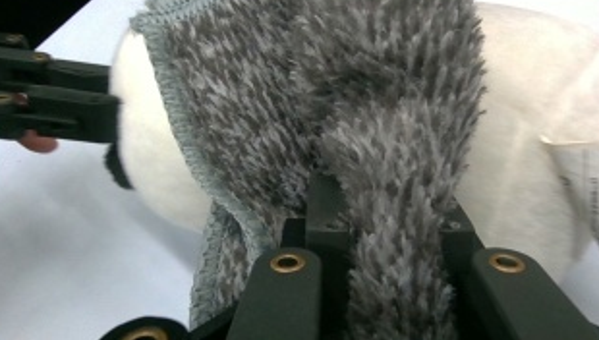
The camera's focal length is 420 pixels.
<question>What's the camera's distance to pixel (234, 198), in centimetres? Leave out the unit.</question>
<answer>11.5</answer>
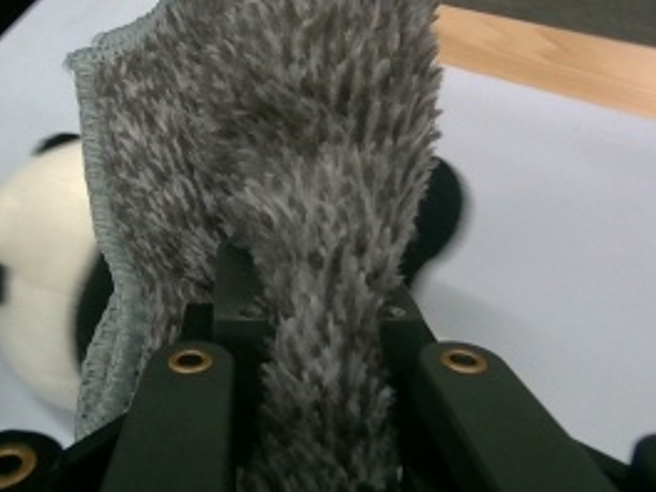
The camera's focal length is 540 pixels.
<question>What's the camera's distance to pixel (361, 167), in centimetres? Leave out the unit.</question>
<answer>8.7</answer>
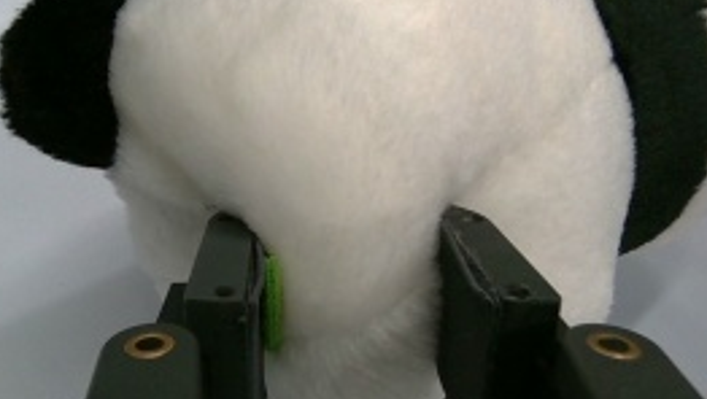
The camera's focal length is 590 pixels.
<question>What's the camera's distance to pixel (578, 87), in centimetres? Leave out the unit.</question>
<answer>12.5</answer>
